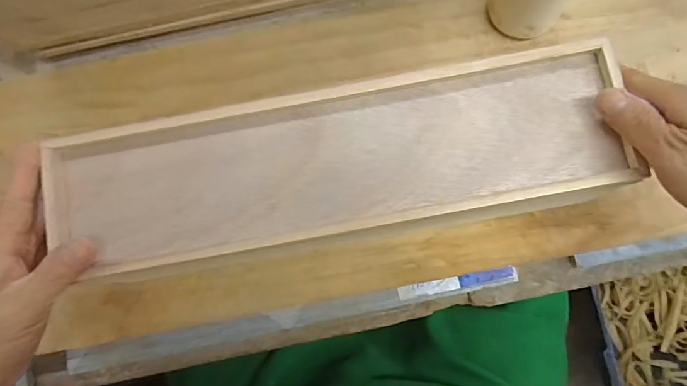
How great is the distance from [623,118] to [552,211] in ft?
0.380

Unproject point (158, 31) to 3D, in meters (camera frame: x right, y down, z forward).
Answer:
(-0.175, -0.153, 0.400)

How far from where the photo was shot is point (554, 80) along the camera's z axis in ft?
0.920

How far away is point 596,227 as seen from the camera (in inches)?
13.71

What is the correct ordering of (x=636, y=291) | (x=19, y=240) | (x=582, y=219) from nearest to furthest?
(x=19, y=240) < (x=582, y=219) < (x=636, y=291)

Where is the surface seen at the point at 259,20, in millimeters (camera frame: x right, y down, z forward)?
(-82, -167, 405)

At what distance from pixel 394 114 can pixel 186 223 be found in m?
0.156

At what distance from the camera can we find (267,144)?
0.282 metres

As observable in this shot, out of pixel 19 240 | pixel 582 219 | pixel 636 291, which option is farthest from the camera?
pixel 636 291

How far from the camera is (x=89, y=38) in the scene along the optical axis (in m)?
0.375

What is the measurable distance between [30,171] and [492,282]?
0.356 meters

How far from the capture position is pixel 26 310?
25.8 centimetres

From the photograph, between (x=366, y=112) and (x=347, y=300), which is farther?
(x=347, y=300)

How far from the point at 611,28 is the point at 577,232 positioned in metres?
0.183

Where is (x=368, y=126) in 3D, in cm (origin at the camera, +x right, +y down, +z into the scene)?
(1.7, -4.5, 28.3)

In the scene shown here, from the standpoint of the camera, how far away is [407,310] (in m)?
0.363

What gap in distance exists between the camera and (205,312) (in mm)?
367

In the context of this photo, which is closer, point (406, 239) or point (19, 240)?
point (19, 240)

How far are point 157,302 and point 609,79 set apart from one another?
383 mm

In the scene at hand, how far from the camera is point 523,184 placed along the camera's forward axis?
0.886 ft

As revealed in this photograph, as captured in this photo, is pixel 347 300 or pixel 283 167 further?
pixel 347 300

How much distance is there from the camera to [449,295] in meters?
0.366

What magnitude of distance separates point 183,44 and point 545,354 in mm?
472
